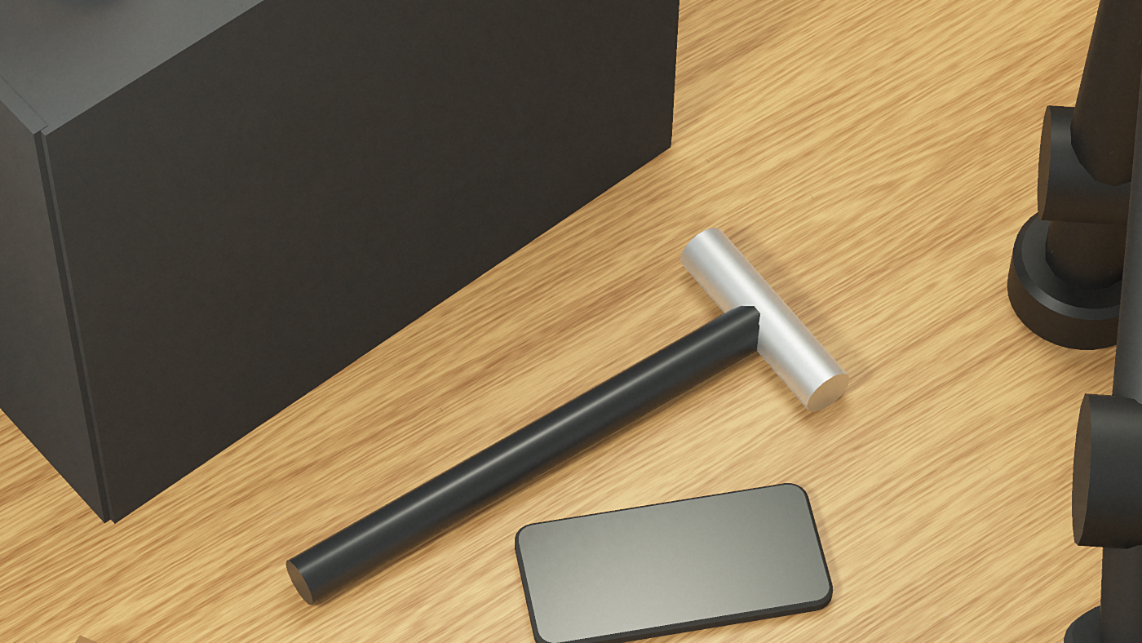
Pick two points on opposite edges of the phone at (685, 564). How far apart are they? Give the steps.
Physical span ≈ 14.9 cm
Endpoints: (524, 591), (821, 543)
Span in the image = √((821 − 524)² + (591 − 543)²) = 301 px
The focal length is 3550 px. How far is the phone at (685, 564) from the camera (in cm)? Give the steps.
Distance from the camera = focal length × physical span ÷ span in the image = 3550 × 14.9 ÷ 301 = 175.7 cm
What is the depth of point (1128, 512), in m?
1.32
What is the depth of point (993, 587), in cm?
174.6
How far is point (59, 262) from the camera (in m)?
1.58
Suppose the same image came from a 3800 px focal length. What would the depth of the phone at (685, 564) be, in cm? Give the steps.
Distance from the camera = focal length × physical span ÷ span in the image = 3800 × 14.9 ÷ 301 = 188.1 cm
